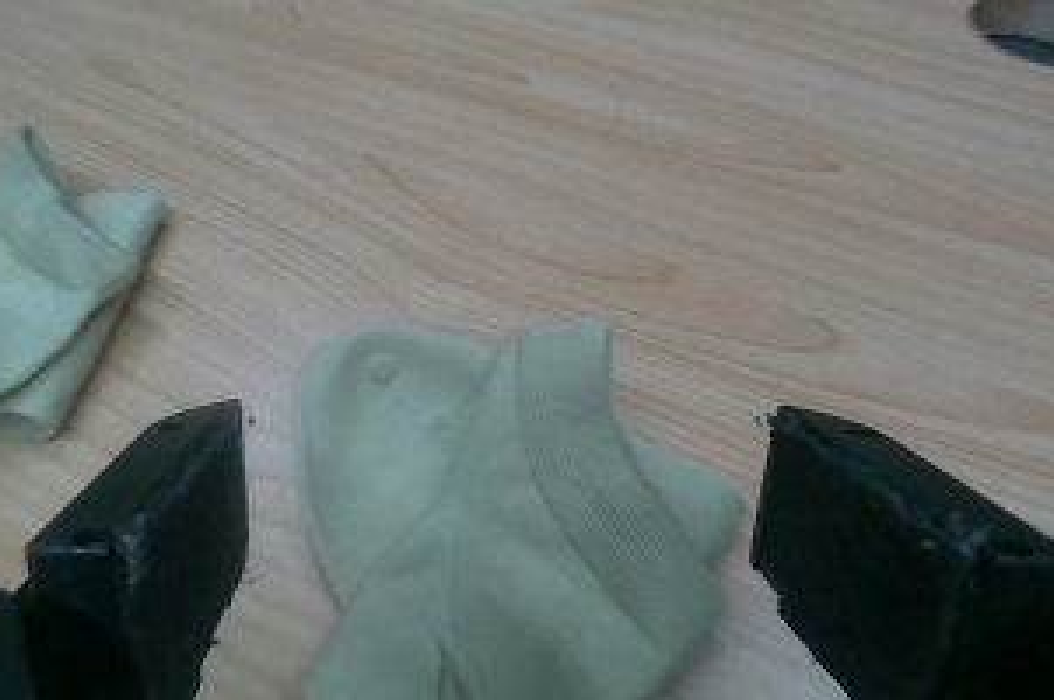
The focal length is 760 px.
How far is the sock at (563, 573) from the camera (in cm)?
15.1
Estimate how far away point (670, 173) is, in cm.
21.9
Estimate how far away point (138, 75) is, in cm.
26.4
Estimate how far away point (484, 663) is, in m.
0.138
